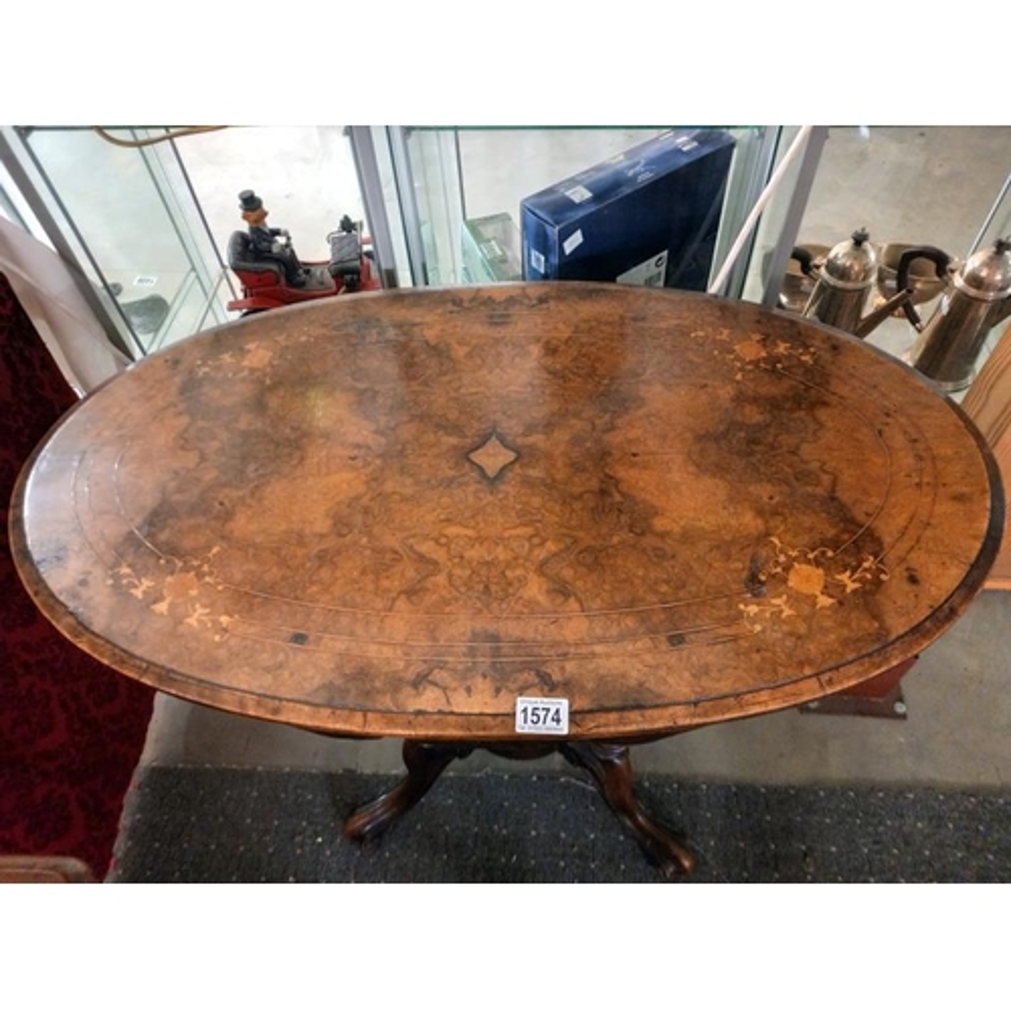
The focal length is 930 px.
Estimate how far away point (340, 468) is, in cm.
108.8
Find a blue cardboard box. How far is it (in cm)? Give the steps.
Position in the image: (633, 215)
Endpoints: (524, 259), (728, 174)
Span in the image = √((728 - 524)² + (259 - 174)²) = 221 px
Physical span ≈ 32.9 cm
Depth = focal length · physical span / span in the image = 930 · 32.9 / 221 = 138.4 cm
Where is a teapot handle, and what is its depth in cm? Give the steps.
Position in the image: (904, 276)
Endpoints: (906, 316), (929, 247)
Span in the image = √((929 - 906)² + (316 - 247)²) = 73 px
Physical span ≈ 11.5 cm
Depth = focal length · physical span / span in the image = 930 · 11.5 / 73 = 146.5 cm
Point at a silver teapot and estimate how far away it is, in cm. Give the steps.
Position in the image: (848, 286)
Endpoints: (832, 249), (868, 332)
Span in the image = √((868 - 832)² + (332 - 249)²) = 90 px
Physical span ≈ 14.1 cm
Depth = focal length · physical span / span in the image = 930 · 14.1 / 90 = 145.7 cm
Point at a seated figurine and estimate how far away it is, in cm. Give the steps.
Position in the image: (269, 239)
Endpoints: (239, 195), (302, 286)
Span in the image = √((302 - 239)² + (286 - 195)²) = 111 px
Physical span ≈ 18.3 cm
Depth = focal length · physical span / span in the image = 930 · 18.3 / 111 = 153.3 cm
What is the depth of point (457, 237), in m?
1.665
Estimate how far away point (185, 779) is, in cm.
144.2
